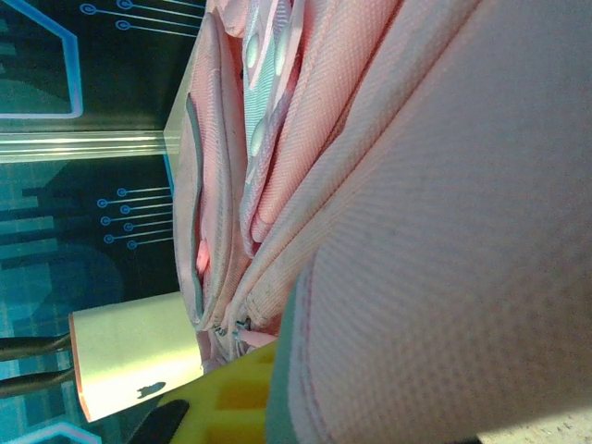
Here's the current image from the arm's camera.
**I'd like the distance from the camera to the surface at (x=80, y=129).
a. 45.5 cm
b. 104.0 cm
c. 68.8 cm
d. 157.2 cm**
c

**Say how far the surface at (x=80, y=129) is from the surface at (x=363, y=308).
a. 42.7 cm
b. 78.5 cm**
b

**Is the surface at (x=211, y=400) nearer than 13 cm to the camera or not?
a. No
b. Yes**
b

